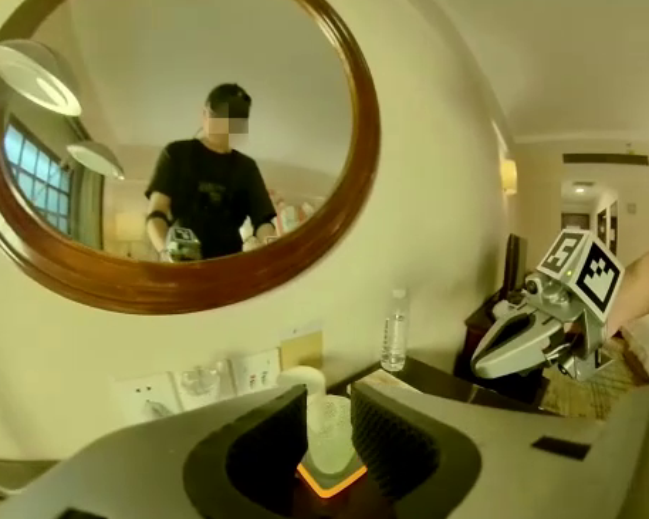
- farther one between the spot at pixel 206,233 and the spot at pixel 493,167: The spot at pixel 493,167
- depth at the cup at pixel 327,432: 29.4 centimetres
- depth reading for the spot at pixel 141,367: 23.9 centimetres
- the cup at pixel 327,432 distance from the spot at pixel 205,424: 33.6 centimetres
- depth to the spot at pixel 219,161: 29.9 centimetres
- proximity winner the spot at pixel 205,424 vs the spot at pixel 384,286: The spot at pixel 205,424
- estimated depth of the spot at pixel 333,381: 46.7 centimetres
